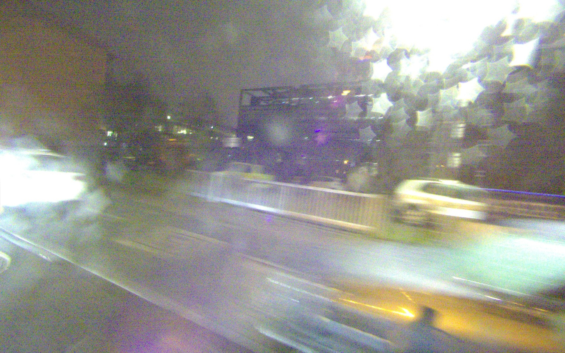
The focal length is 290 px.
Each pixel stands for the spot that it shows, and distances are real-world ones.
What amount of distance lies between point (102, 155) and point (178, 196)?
32.9 ft

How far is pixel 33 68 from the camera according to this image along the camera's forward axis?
3347 centimetres

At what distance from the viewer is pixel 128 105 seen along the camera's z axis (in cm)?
1455

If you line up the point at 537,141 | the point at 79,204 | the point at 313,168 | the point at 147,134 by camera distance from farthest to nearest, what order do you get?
the point at 313,168 → the point at 537,141 → the point at 147,134 → the point at 79,204

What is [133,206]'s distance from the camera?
339 inches

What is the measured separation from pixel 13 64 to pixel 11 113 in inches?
206

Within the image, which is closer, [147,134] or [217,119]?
[147,134]

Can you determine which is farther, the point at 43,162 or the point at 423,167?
the point at 423,167

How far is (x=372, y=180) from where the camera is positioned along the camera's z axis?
1401 inches

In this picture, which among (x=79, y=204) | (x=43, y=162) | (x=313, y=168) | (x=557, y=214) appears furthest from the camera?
(x=313, y=168)

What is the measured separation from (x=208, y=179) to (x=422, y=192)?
25.4ft

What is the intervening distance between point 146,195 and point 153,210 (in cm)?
383

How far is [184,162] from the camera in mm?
16149

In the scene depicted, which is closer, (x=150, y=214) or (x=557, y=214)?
(x=557, y=214)

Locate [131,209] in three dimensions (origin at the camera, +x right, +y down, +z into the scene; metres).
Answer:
(-4.36, 0.68, 8.29)

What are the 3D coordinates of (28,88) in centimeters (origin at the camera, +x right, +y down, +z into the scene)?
(-2932, -1066, 3341)

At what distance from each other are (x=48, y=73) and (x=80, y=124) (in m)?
6.46

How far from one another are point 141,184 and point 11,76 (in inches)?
1291

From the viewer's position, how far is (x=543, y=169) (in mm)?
28668

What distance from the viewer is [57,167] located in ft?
21.9

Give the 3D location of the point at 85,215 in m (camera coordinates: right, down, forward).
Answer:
(-4.90, 0.75, 7.19)

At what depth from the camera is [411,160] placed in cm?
4133

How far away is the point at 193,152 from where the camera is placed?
16.4m
